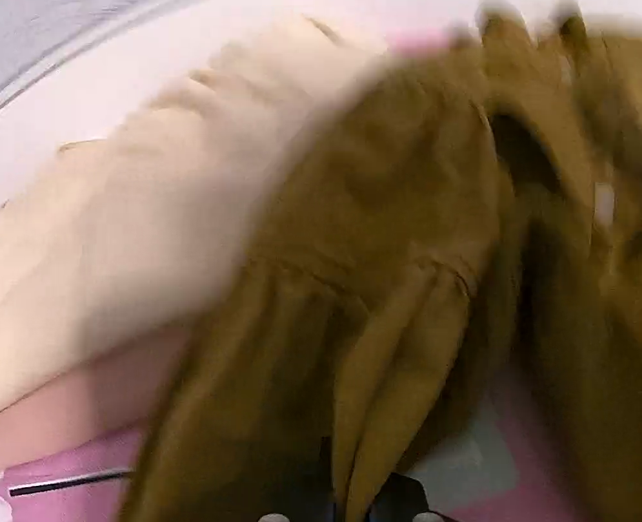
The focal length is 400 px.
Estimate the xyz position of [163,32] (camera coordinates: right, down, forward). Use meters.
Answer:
(-0.139, -0.212, 0.293)

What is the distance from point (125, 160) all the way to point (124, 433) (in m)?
0.154

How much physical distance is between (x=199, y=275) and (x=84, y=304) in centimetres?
6.2

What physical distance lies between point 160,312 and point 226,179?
0.069m

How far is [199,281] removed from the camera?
0.518 feet

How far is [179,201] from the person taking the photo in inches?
7.14

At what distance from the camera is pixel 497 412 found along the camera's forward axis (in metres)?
0.145

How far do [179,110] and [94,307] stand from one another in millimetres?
141

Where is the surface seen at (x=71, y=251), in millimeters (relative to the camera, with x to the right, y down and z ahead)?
(-132, -12, 181)

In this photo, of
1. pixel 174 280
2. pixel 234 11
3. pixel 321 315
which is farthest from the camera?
pixel 234 11

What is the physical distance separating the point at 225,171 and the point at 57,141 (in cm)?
27.0

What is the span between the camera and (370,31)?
343 millimetres

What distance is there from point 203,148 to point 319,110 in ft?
0.208

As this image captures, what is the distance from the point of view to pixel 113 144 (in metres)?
0.232

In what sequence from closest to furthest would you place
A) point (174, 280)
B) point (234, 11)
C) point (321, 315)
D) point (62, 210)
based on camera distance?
point (321, 315) → point (174, 280) → point (62, 210) → point (234, 11)

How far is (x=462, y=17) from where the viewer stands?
0.343 metres

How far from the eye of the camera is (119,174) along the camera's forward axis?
0.680 ft

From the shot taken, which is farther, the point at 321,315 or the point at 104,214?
the point at 104,214

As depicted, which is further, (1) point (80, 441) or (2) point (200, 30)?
(2) point (200, 30)

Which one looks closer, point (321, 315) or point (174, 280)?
point (321, 315)

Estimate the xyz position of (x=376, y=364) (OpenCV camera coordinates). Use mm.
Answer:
(14, 26, 98)

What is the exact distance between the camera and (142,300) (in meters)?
0.157

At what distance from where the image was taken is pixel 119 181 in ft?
0.665
